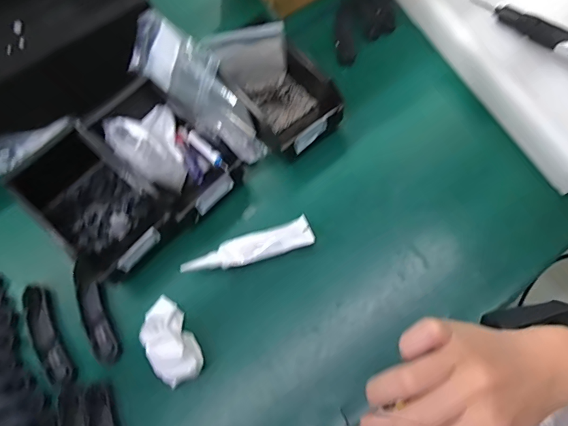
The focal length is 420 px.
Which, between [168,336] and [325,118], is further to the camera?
[325,118]

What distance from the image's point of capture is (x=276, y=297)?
0.50m

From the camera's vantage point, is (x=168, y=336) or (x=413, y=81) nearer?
(x=168, y=336)

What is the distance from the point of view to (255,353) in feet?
1.59

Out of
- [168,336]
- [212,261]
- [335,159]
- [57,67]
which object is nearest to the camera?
[168,336]

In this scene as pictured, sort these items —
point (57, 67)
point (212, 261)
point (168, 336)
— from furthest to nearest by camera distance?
point (57, 67)
point (212, 261)
point (168, 336)

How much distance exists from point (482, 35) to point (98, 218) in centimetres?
56.3

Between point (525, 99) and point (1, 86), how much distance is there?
671 mm

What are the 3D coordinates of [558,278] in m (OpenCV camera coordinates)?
(0.781, 0.185, 1.150)

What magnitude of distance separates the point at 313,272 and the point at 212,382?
0.530ft

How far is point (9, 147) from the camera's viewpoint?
53.5cm

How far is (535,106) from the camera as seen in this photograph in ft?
1.60

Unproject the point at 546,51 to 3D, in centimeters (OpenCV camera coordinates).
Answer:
(35.6, -21.9, 53.3)

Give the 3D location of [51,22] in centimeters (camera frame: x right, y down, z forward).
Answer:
(-35.2, -29.3, 65.9)

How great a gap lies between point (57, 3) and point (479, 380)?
768 millimetres

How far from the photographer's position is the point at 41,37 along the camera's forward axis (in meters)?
0.65

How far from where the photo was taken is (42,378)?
0.49m

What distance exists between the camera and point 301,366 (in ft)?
1.54

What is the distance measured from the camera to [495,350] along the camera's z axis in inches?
10.42

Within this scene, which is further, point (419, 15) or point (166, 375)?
point (419, 15)

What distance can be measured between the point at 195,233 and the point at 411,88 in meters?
0.36

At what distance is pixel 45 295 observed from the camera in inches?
20.71

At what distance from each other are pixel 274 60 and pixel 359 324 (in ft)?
1.18
